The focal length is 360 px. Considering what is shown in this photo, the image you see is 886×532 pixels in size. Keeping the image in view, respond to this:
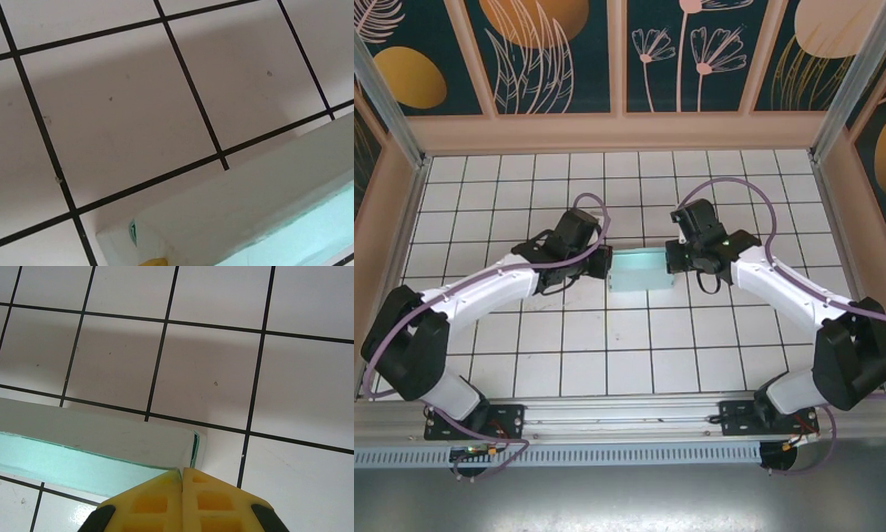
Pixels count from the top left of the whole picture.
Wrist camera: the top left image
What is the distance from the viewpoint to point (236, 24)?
267 millimetres

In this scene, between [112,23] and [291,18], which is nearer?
[112,23]

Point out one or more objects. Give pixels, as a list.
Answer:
- paper box (283, 194)

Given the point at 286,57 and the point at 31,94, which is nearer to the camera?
the point at 31,94

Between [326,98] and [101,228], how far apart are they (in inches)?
7.58

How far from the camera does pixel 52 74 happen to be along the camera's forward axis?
21.3 cm

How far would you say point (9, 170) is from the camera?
0.630 feet

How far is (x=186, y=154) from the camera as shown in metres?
0.228

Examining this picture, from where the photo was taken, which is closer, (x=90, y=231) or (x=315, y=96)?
(x=90, y=231)

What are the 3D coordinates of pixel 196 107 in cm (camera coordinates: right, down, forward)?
(1.3, -1.7, 23.9)

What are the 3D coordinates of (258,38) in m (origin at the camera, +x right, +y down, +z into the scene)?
(0.060, -0.070, 0.270)

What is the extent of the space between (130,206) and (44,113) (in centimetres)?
7.4

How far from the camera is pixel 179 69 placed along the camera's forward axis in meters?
0.242

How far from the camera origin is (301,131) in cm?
26.2

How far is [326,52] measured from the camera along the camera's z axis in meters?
0.289

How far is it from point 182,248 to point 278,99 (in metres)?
0.197

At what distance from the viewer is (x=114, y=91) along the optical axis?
0.733 ft

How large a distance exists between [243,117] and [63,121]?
11.9cm
